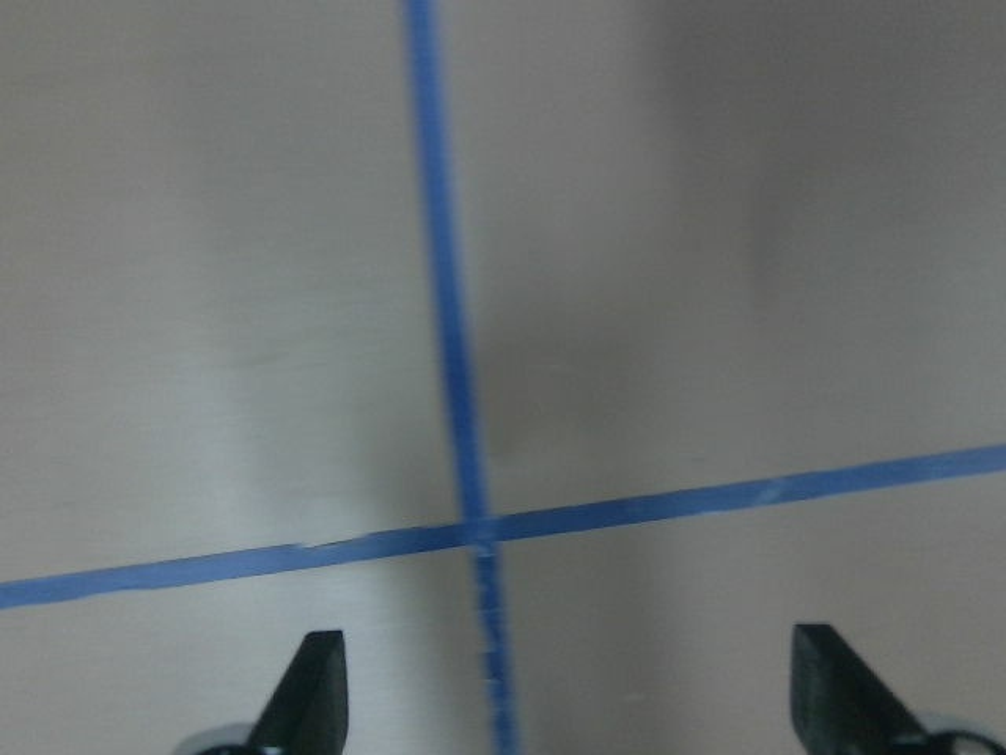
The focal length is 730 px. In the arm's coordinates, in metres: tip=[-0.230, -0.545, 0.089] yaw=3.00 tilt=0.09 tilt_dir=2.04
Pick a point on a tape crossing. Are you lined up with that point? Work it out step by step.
Tape crossing: at (475, 530)
Where the gripper would land: (528, 494)
Error right in the image ≈ -0.018 m
Error up in the image ≈ -0.013 m
Image right, in the arm's axes = (cos(yaw), sin(yaw)) = (cos(3.00), sin(3.00)) = (-0.990, 0.141)
Image up, in the arm's axes = (-sin(yaw), cos(yaw)) = (-0.141, -0.990)
Move = error right × image right + error up × image up = -0.018 × (-0.990, 0.141) + (-0.013) × (-0.141, -0.990) = (0.020, 0.010) m
Target = tip + move = (-0.230, -0.545) + (0.020, 0.010) = (-0.210, -0.535) m
Length of the move = √(0.020² + 0.010²) = 0.022 m
Lined up (within 0.02 m)? 0.022 ≥ 0.02, so no
